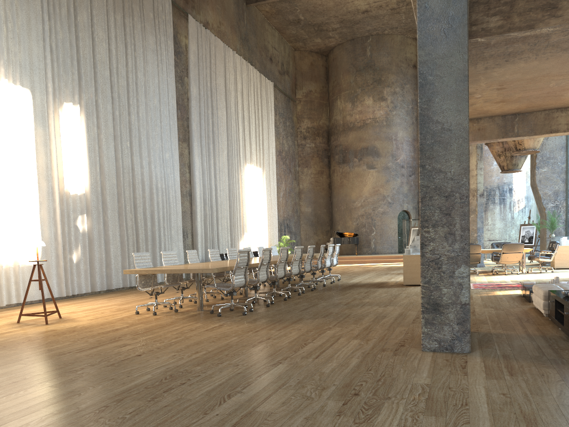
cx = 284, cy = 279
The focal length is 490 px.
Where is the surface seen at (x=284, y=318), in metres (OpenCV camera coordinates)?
(0.00, 0.57, 7.14)

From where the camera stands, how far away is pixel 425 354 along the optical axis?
459 cm

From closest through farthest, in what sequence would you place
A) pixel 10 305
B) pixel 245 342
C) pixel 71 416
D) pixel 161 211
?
pixel 71 416 → pixel 245 342 → pixel 10 305 → pixel 161 211

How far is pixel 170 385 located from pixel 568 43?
291 inches

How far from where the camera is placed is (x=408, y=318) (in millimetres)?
6749

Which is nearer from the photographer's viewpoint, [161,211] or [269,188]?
[161,211]

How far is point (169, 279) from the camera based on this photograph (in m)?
8.95

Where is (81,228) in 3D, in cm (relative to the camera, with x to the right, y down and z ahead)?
(-474, -120, 1143)

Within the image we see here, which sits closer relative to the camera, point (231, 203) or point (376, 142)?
point (231, 203)

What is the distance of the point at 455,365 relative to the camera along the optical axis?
165 inches

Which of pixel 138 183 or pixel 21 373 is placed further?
pixel 138 183

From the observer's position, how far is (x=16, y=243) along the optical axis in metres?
9.68

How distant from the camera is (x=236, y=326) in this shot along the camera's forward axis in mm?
6603

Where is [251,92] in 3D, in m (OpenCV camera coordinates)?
(-1.38, -7.95, 20.78)

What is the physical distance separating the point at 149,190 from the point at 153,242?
1471mm

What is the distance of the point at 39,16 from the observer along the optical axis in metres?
10.3

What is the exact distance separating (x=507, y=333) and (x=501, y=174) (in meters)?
20.6

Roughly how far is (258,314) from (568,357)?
14.3 feet

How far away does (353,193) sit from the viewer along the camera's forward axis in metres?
26.1

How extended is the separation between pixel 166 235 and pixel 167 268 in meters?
7.35

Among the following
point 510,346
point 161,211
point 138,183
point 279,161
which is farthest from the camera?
point 279,161

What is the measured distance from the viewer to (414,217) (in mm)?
26153

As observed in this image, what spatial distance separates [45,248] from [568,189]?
23.4 m
